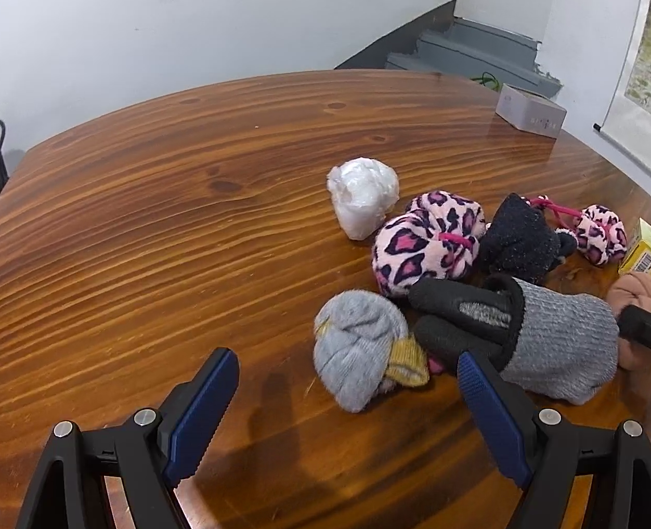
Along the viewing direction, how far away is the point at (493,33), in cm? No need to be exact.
131 cm or so.
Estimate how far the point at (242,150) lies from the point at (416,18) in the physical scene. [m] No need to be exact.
Somewhere around 1.94 m.
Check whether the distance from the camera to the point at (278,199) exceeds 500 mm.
no
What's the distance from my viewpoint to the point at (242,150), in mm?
294 mm, roughly.
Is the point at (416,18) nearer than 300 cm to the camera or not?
yes
